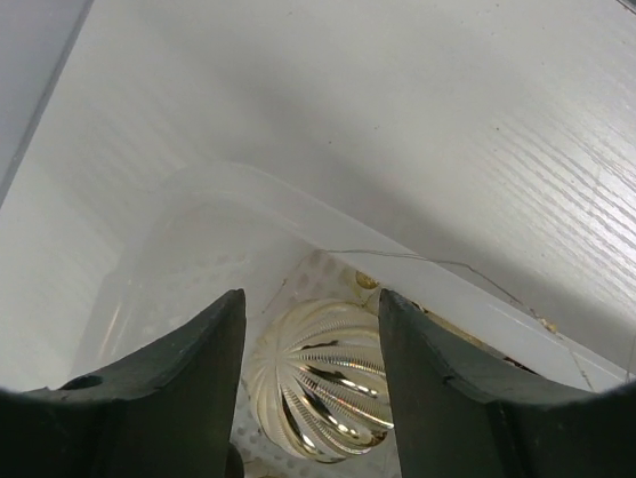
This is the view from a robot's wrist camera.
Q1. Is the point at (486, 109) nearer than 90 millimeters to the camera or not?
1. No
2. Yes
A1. 1. No

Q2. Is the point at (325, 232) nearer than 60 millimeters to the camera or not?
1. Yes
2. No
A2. 2. No

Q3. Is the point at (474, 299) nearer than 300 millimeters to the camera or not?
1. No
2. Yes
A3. 2. Yes

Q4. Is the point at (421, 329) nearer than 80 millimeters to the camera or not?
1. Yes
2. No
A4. 2. No

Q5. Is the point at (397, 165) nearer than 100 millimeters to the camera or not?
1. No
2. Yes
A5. 1. No

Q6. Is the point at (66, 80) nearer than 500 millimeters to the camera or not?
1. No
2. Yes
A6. 2. Yes

